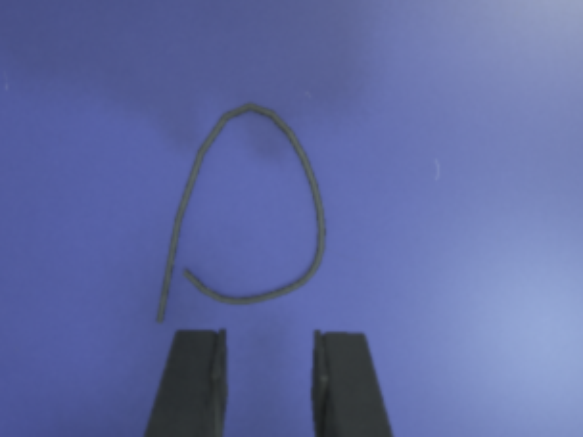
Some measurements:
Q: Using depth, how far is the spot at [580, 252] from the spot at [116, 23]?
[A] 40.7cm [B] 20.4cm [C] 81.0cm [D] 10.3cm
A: [B]
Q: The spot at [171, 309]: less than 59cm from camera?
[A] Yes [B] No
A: [A]
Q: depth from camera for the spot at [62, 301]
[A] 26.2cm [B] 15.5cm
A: [A]
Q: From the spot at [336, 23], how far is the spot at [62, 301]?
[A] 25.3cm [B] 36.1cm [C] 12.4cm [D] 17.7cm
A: [D]
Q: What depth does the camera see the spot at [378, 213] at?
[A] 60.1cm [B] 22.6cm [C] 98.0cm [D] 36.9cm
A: [B]
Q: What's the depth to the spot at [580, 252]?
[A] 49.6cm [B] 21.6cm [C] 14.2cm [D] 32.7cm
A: [B]
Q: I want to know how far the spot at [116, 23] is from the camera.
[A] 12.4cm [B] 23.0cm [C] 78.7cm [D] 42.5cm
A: [B]
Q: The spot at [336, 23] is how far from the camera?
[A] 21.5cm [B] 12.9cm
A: [A]
